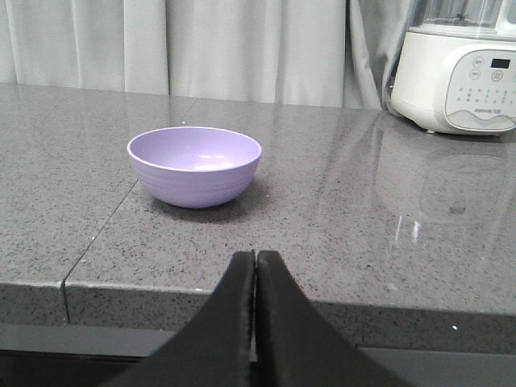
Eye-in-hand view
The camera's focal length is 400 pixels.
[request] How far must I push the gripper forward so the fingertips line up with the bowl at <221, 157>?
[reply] 0.334 m
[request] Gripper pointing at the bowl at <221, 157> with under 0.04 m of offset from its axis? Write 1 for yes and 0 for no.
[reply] 0
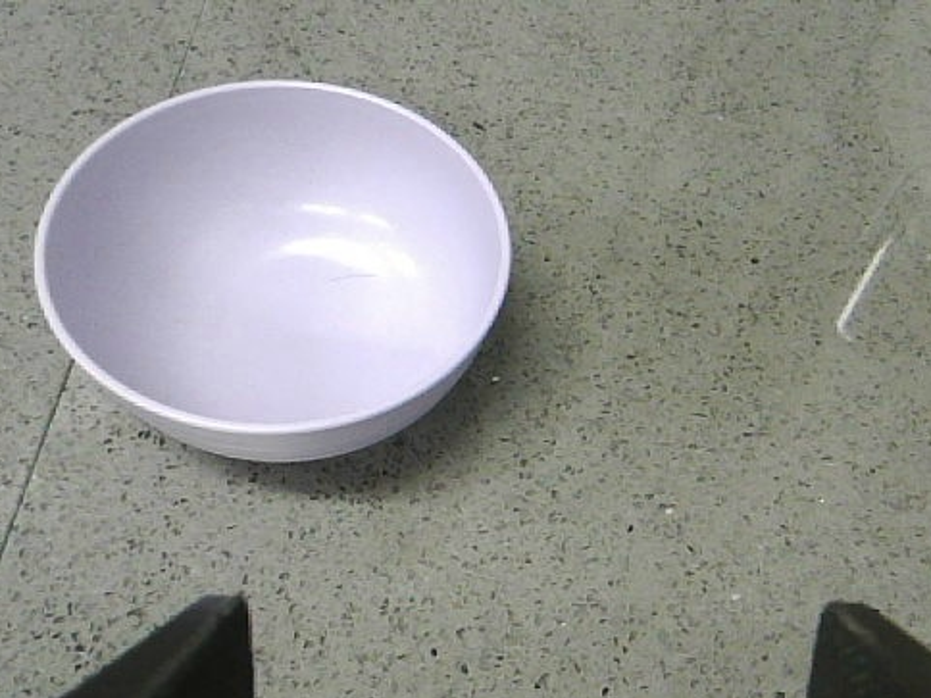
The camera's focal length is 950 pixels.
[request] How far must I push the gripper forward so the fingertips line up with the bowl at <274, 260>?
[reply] 0.225 m
